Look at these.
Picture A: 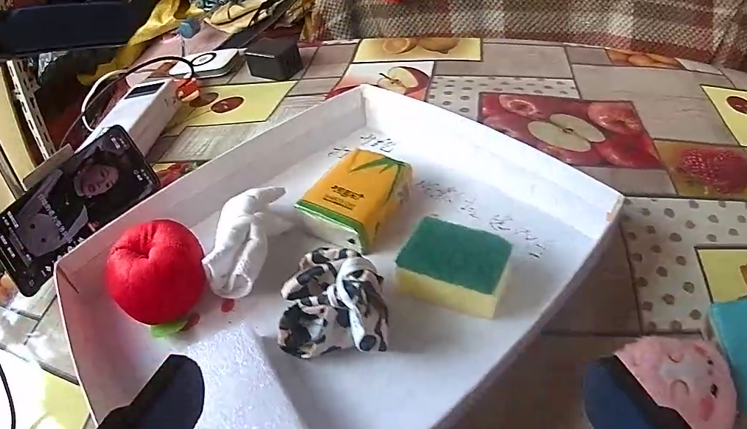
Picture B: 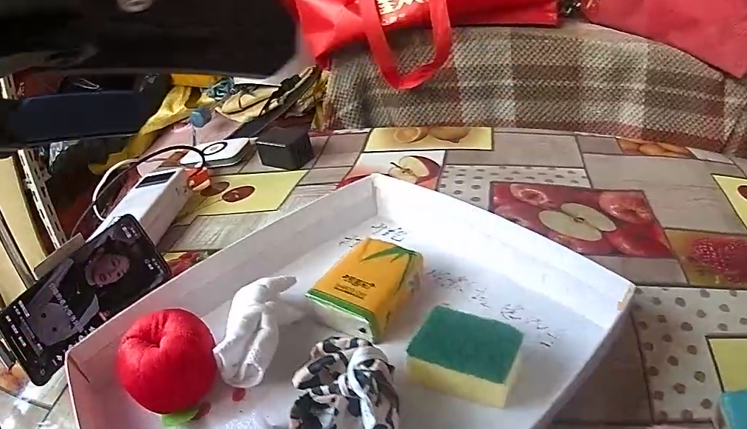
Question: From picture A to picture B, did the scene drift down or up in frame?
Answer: Down

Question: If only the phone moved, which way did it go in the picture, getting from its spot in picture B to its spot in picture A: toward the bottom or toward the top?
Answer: Toward the top

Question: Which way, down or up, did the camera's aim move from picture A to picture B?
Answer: Up

